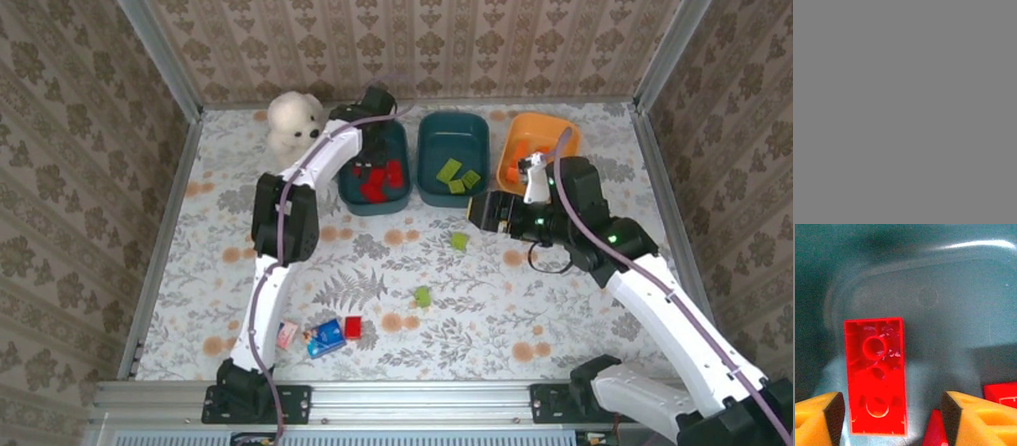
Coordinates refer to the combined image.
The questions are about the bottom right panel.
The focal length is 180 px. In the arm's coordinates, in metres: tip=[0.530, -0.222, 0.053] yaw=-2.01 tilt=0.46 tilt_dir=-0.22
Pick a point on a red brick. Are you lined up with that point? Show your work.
Red brick: at (875, 375)
Going straight down, the gripper lands at: (894, 394)
Gap right in the picture ≈ -0.011 m
Gap up in the picture ≈ 0.009 m
Picture right, in the arm's axes = (cos(yaw), sin(yaw)) = (cos(-2.01), sin(-2.01)) = (-0.425, -0.905)
Picture up, in the arm's axes = (-sin(yaw), cos(yaw)) = (0.905, -0.425)
Move = gap right × picture right + gap up × picture up = -0.011 × (-0.425, -0.905) + 0.009 × (0.905, -0.425) = (0.013, 0.006) m
Target = tip + move = (0.530, -0.222) + (0.013, 0.006) = (0.543, -0.216) m
Distance to move = √(0.013² + 0.006²) = 0.014 m
Lined up (within 0.02 m)? 0.014 < 0.02, so yes
